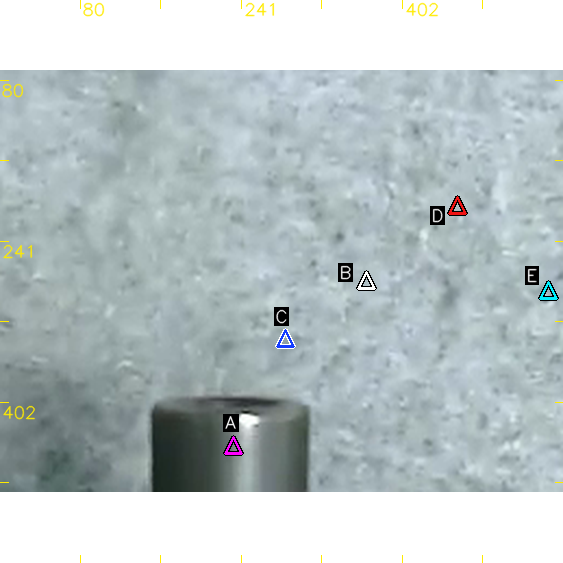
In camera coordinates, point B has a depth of 8.5 inches.
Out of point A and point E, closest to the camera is point A.
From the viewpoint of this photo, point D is 9.2 inches away.
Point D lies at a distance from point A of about 5.6 inches.
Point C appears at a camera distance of 8.1 inches.
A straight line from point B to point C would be 1.0 inches long.
